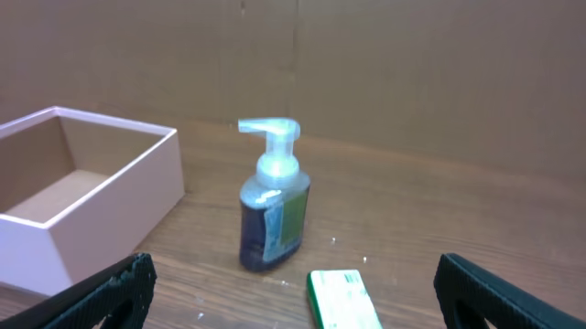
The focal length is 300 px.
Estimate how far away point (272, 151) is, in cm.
27.6
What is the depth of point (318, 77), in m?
0.573
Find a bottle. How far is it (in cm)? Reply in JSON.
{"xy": [276, 190], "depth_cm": 28.6}
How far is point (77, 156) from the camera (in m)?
0.440
